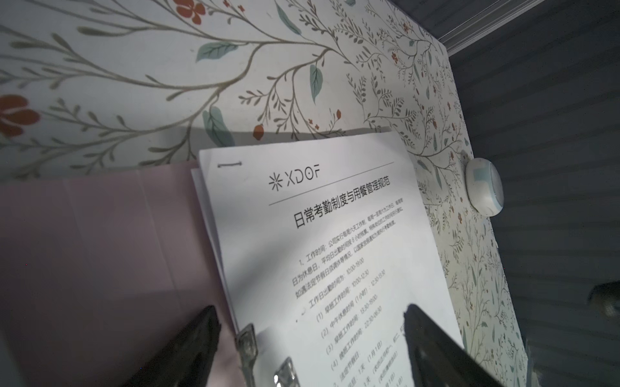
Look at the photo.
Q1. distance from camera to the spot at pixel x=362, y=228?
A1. 17 centimeters

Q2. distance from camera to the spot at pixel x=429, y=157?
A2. 31 centimeters

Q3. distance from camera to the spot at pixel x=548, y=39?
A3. 44 centimeters

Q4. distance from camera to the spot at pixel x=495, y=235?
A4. 56 centimeters

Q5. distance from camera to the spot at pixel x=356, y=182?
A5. 18 centimeters

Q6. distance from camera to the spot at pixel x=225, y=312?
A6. 10 centimeters

